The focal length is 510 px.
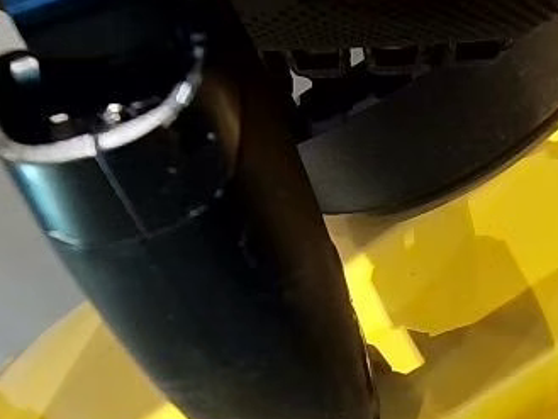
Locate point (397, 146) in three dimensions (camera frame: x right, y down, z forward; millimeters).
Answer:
(32, -17, 133)

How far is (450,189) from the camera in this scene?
5.42 inches

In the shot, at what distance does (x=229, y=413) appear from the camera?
6.6cm

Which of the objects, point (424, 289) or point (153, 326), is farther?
point (424, 289)

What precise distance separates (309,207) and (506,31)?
1.27 inches

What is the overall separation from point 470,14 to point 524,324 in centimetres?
6.0

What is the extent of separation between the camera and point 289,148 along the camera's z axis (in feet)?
0.201

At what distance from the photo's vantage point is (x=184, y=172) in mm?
51

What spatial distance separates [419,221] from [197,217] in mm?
104

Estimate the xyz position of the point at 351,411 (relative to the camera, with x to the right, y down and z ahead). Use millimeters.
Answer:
(10, 28, 69)

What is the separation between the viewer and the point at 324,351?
0.065 m

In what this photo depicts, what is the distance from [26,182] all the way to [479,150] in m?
0.110

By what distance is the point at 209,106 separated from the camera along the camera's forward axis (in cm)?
5.1

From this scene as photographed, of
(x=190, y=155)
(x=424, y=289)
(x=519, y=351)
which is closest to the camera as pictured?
(x=190, y=155)

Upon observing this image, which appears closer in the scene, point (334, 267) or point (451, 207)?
point (334, 267)

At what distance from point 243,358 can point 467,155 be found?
0.094 metres

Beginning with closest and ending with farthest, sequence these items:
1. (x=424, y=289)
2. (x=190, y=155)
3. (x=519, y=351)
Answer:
(x=190, y=155) < (x=519, y=351) < (x=424, y=289)

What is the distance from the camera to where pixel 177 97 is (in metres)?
0.050

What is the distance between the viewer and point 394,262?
13.8 centimetres

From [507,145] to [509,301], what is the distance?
0.169 ft

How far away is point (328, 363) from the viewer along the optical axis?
2.57 inches

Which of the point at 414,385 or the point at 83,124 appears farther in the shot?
the point at 414,385

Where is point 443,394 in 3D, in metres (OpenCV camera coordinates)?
(0.030, 0.033, 0.087)
